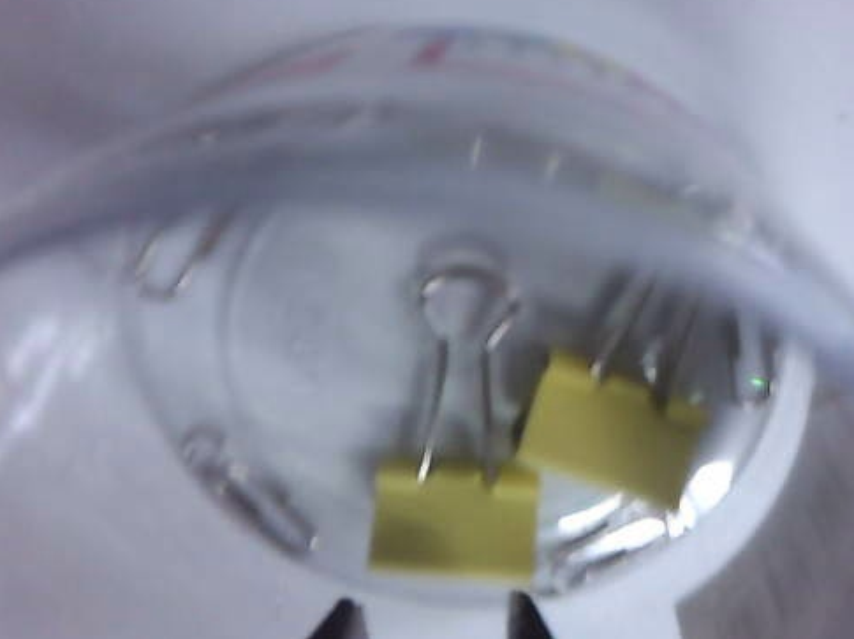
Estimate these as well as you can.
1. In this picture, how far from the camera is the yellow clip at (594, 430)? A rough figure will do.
0.11 meters
